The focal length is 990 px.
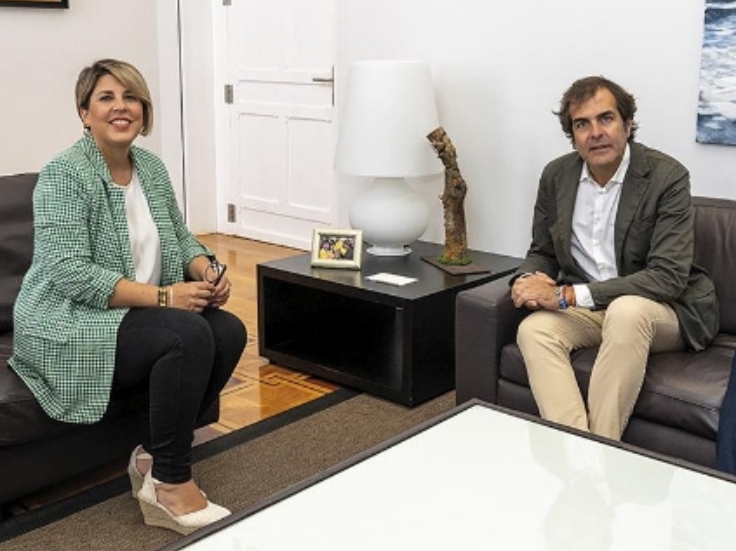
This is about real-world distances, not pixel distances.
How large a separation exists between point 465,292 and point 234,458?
794 millimetres

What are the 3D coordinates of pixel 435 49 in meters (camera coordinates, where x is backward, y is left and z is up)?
(-3.80, -0.26, 0.86)

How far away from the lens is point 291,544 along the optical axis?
1.59m

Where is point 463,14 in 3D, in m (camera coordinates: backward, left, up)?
(-3.68, -0.36, 0.97)

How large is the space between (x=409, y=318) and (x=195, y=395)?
91 centimetres

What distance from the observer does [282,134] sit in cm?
534

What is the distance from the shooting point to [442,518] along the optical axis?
1.68 meters

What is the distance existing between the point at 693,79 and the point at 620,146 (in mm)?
634

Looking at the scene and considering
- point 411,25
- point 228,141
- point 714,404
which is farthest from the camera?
point 228,141

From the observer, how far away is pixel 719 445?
2167mm

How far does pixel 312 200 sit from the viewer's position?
5.26 m

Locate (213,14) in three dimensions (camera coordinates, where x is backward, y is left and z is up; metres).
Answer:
(-5.58, 0.86, 1.45)

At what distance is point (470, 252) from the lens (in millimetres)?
3745

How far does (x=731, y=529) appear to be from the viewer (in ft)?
5.30

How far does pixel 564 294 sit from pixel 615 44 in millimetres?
1076

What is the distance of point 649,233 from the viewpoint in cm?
268

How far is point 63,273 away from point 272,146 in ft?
10.5

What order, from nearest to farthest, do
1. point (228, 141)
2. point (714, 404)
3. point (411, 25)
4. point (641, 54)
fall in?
point (714, 404) → point (641, 54) → point (411, 25) → point (228, 141)

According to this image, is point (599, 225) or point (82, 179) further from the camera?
point (599, 225)

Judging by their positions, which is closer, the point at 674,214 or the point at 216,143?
the point at 674,214

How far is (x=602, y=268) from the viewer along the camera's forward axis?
2756 mm

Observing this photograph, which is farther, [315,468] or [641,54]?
[641,54]

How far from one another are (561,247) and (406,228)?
0.86 metres
